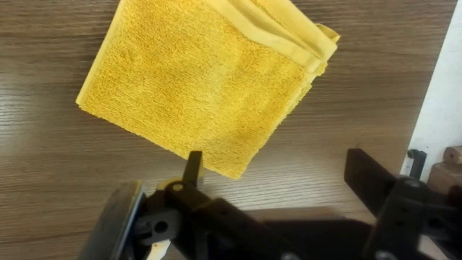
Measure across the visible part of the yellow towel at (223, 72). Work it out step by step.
Real size ~ 18.4 cm
Edges: (112, 20), (294, 106)
Size in pixels = sqrt((294 - 112)**2 + (106 - 20)**2) = 201 px
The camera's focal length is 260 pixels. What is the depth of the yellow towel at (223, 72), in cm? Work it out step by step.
Distance = focal length * real size / size in pixels = 260 * 18.4 / 201 = 23.8 cm
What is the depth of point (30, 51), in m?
0.23
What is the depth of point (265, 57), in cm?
24.8
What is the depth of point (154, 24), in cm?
23.0
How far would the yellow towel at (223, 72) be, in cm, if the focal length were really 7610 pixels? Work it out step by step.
Distance = focal length * real size / size in pixels = 7610 * 18.4 / 201 = 696.6 cm
